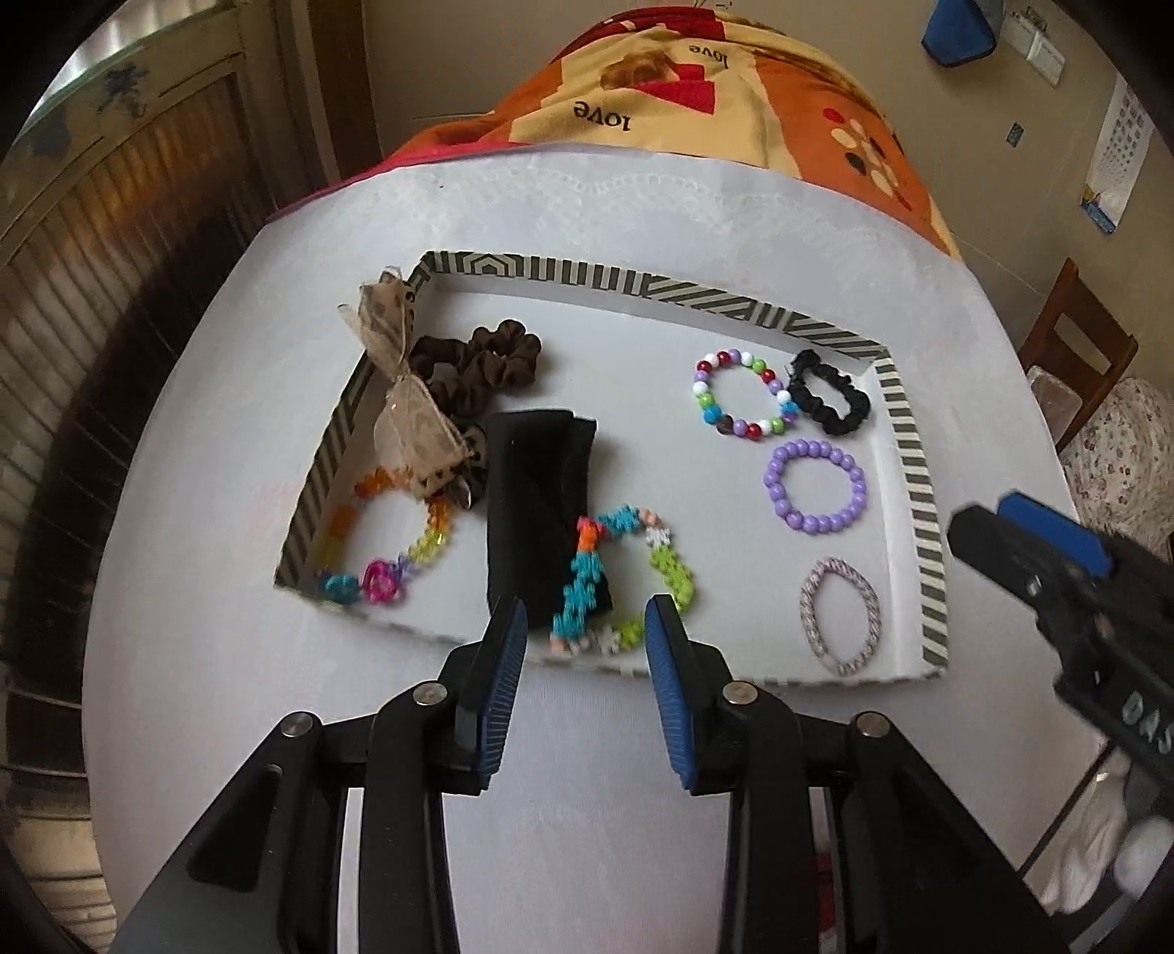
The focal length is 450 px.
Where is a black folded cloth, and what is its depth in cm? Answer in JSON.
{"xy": [527, 498], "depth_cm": 18.8}
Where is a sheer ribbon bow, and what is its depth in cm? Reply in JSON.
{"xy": [404, 395], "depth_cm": 20.1}
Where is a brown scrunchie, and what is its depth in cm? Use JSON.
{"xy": [477, 359], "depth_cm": 23.5}
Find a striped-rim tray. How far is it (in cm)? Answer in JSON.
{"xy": [905, 439], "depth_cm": 23.6}
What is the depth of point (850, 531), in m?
0.23
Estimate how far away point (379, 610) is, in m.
0.19
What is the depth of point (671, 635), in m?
0.10
